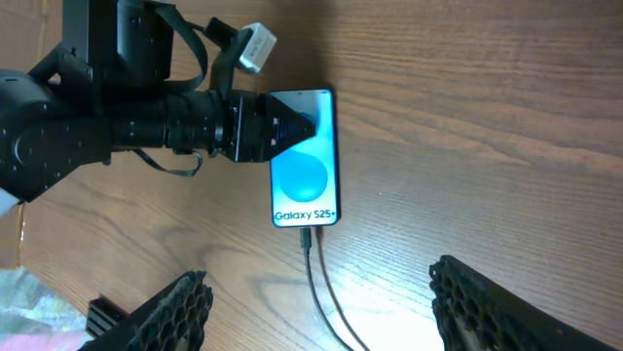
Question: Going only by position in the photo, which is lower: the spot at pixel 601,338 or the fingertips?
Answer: The spot at pixel 601,338

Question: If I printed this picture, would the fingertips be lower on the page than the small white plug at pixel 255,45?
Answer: Yes

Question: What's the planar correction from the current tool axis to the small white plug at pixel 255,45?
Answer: 2.0 in left; 2.3 in up

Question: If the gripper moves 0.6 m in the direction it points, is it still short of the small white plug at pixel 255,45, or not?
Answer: No

